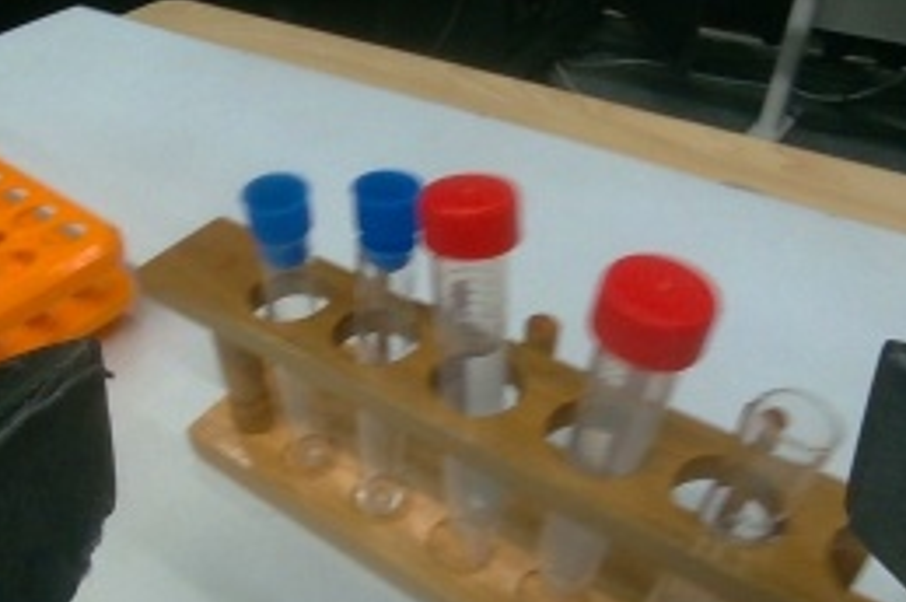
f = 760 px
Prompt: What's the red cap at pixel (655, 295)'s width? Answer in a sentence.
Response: The estimated width of the red cap at pixel (655, 295) is 1.9 cm.

